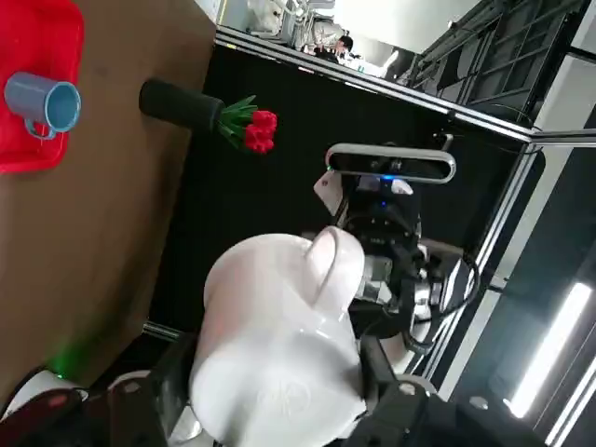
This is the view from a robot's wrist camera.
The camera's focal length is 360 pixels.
Which is closer: the point at (159, 234), the white cup at pixel (274, 344)?
=> the white cup at pixel (274, 344)
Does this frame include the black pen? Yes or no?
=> no
Which is at a greater distance from the camera, the point at (405, 387) or the point at (33, 152)?
=> the point at (33, 152)
